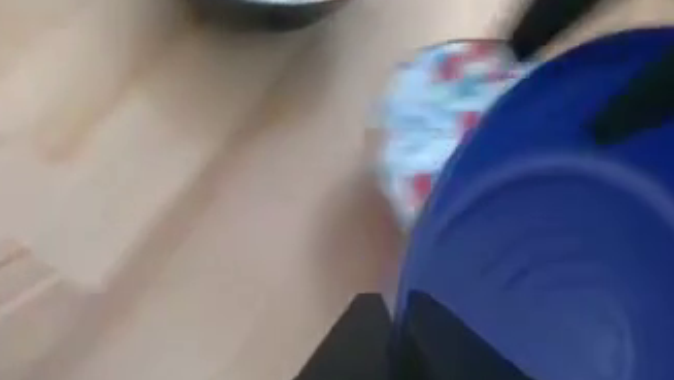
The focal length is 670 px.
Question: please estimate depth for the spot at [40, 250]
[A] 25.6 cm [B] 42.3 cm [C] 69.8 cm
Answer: A

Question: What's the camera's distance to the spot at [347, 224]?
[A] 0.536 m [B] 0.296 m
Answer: B

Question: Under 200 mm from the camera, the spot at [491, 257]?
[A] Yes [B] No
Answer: A

